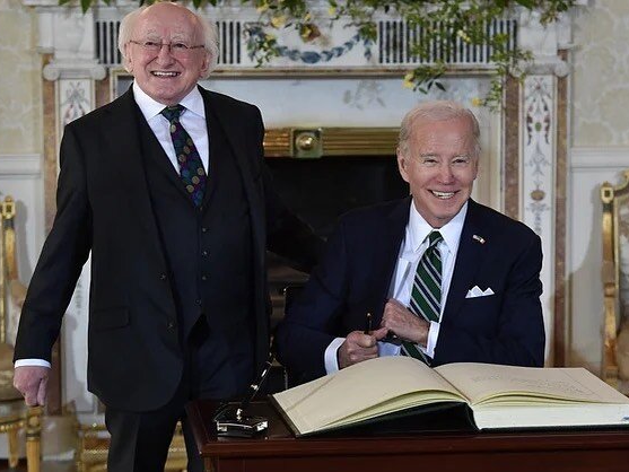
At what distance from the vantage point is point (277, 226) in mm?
2845

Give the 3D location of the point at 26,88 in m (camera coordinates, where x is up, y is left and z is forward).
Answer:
(0.55, 1.08, 4.74)

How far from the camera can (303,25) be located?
4.68 metres

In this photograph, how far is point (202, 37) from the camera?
8.80 feet

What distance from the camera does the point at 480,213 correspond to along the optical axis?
2660 millimetres

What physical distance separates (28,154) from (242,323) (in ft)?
7.64

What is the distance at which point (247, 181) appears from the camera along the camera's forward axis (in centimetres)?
266

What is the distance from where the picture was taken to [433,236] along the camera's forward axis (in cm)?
263

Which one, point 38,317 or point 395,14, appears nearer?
point 38,317

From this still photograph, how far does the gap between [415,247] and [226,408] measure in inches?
28.5

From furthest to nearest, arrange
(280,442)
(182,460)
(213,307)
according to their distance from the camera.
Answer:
(182,460) > (213,307) > (280,442)

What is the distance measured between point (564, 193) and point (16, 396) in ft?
7.13

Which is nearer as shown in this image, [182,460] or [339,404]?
[339,404]

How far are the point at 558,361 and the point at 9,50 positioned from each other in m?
2.41

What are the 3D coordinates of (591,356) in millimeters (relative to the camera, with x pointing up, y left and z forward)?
(-472, -1086, 4937)

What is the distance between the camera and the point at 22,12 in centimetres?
472

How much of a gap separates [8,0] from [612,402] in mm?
3366

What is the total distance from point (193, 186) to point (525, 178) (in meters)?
2.44

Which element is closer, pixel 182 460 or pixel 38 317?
pixel 38 317

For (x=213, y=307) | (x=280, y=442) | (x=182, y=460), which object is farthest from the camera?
(x=182, y=460)

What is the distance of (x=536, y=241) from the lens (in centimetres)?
264

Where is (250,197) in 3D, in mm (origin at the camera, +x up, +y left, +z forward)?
(82, 135, 2650)

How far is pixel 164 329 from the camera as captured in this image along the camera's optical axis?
253cm
